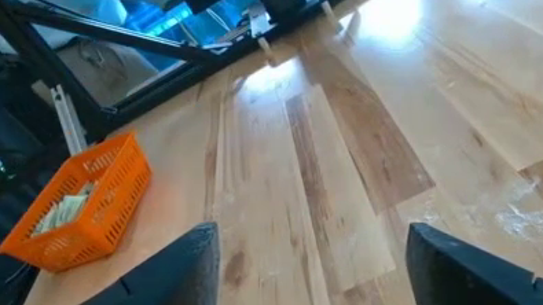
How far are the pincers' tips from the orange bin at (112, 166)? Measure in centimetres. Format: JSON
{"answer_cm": 40.1}
